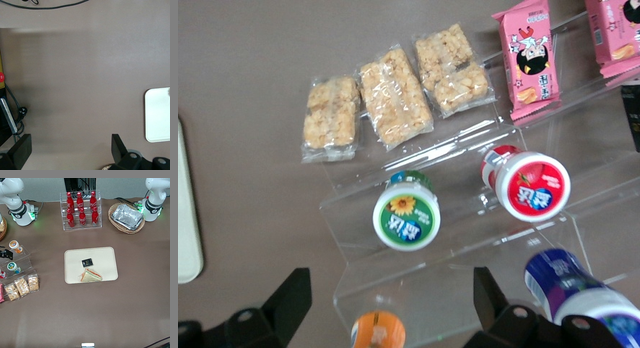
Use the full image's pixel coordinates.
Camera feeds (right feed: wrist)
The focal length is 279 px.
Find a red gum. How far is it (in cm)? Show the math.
Position in the image: (529, 184)
Opposite edges: (522, 220), (528, 151)
Span in pixels = √((528 − 522)² + (220 − 151)²) = 69 px
True span ≈ 5.6 cm
Distance from the camera = focal length × true span ÷ span in pixels = 279 × 5.6 ÷ 69 = 22.6 cm
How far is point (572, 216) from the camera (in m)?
0.394
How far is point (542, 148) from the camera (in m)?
0.378
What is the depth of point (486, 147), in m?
0.374
